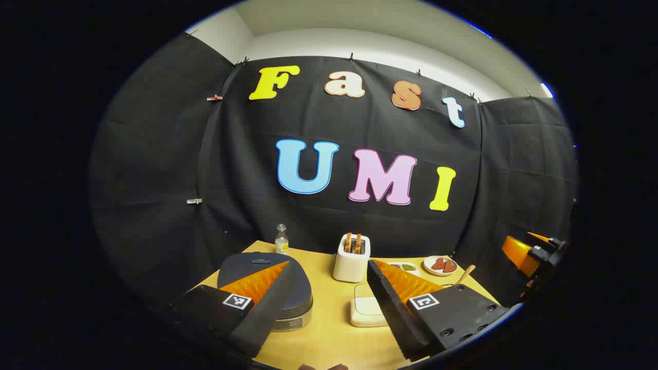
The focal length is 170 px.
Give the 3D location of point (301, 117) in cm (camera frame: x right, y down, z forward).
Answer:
(-15.5, -43.3, 80.9)

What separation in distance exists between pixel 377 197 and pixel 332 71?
907 mm

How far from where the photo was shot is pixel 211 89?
651mm

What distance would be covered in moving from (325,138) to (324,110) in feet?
0.611

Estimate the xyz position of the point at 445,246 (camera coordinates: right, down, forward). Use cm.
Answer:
(76.6, 43.7, 82.3)

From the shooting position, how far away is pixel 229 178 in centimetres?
82.0

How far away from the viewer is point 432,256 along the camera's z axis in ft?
2.474

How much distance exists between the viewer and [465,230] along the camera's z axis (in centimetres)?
77.7

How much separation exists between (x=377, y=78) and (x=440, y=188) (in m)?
0.840

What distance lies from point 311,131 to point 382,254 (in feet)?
2.823

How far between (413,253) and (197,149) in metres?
1.492

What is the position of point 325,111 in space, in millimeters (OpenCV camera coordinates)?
(-27, -475, 805)

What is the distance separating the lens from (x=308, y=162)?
2.711 ft

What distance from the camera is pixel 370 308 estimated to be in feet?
1.289

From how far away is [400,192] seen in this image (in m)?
0.816

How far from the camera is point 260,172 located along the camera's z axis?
0.830 metres

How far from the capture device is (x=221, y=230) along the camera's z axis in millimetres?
823

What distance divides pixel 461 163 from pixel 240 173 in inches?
52.20
